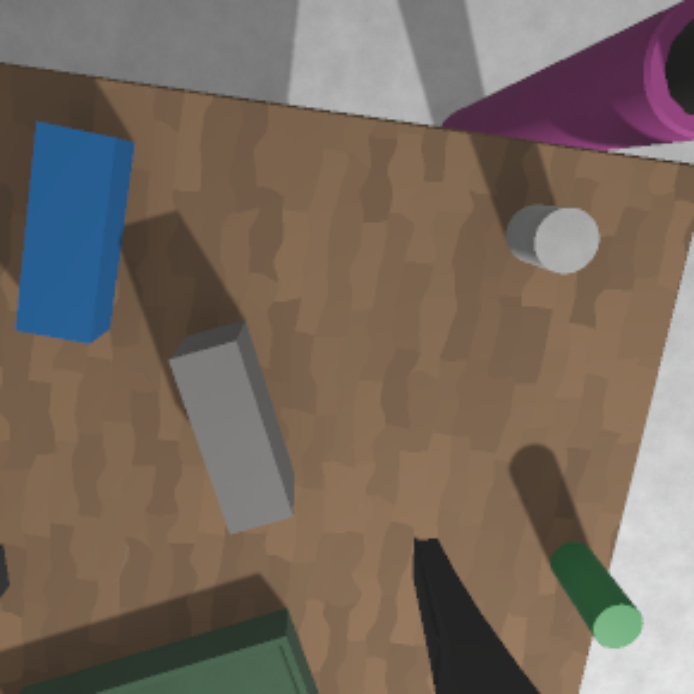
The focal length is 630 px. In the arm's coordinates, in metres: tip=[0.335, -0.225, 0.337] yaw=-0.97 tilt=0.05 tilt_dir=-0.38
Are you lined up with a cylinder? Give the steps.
Cylinder: at (554, 238)
Spot straight below the gripper: (279, 287)
Offset right in the image ≈ 0.170 m
Offset up in the image ≈ 0.035 m
Image right, in the arm's axes = (cos(yaw), sin(yaw)) = (cos(-0.97), sin(-0.97)) = (0.565, -0.825)
Image up, in the arm's axes = (-sin(yaw), cos(yaw)) = (0.825, 0.565)
Move = offset right × image right + offset up × image up = 0.170 × (0.565, -0.825) + 0.035 × (0.825, 0.565) = (0.125, -0.120) m
Goal = tip + move = (0.335, -0.225) + (0.125, -0.120) = (0.460, -0.345) m
Length of the move = √(0.125² + (-0.120)²) = 0.173 m
Lined up (within 0.02 m)? 0.173 ≥ 0.02, so no
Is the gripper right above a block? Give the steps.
Block: at (235, 427)
Spot straight below the gripper: (279, 287)
Offset right in the image ≈ -0.028 m
Offset up in the image ≈ -0.078 m
Image right, in the arm's axes = (cos(yaw), sin(yaw)) = (cos(-0.97), sin(-0.97)) = (0.565, -0.825)
Image up, in the arm's axes = (-sin(yaw), cos(yaw)) = (0.825, 0.565)
Move = offset right × image right + offset up × image up = -0.028 × (0.565, -0.825) + (-0.078) × (0.825, 0.565) = (-0.080, -0.021) m
Goal = tip + move = (0.335, -0.225) + (-0.080, -0.021) = (0.255, -0.246) m
Length of the move = √((-0.080)² + (-0.021)²) = 0.083 m
Lined up (within 0.02 m)? 0.083 ≥ 0.02, so no
